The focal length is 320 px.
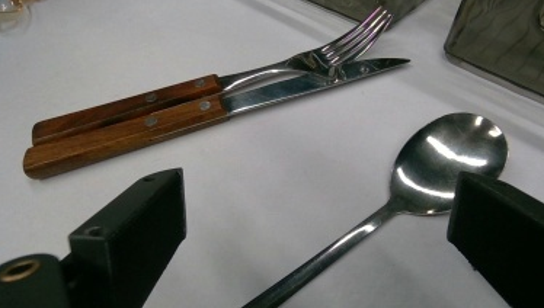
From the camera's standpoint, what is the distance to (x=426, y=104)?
160 mm

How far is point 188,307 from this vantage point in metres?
0.11

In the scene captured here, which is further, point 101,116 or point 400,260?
point 101,116

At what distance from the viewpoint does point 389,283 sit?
0.11 metres

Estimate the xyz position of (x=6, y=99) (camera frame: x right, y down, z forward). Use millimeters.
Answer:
(-161, -33, 197)

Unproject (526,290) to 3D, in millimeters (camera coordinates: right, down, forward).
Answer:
(55, 30, 65)

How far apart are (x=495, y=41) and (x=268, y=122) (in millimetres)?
121

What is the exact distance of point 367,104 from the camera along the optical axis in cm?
16.4

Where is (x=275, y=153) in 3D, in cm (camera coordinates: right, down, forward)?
(0.2, 0.0, 15.1)

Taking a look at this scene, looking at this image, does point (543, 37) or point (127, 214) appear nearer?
point (127, 214)

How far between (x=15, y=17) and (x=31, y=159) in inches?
6.94

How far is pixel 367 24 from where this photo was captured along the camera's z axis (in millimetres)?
188

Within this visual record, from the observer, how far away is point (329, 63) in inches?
7.11

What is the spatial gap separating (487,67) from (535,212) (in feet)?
0.42

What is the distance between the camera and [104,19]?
24.5cm

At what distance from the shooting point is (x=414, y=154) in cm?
13.0

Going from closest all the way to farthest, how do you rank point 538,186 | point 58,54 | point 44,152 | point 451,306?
point 451,306 < point 538,186 < point 44,152 < point 58,54

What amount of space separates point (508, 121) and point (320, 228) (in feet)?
0.36

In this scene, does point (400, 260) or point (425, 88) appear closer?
point (400, 260)

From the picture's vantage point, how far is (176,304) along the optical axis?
0.11 meters

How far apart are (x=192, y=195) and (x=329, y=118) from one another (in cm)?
7.7

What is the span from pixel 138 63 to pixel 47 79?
0.192 ft

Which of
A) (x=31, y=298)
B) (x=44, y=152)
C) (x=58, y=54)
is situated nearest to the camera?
(x=31, y=298)
